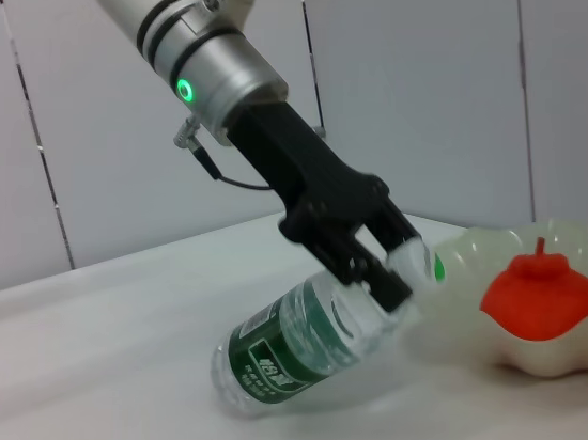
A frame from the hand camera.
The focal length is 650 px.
What distance is the point at <336, 363> from the camera at? In cm, please. Leave out the unit.
38.9
which of the point at <291, 414> and the grip at pixel <388, 279> does the camera see from farther away
point at <291, 414>
distance camera the bottle at pixel <290, 347>
In cm, please. Leave out the unit.
39.6
What is the distance between the grip at pixel <388, 279> and the point at <48, 252>, measured point to point? In cm, please. Leave out the unit.
68.2
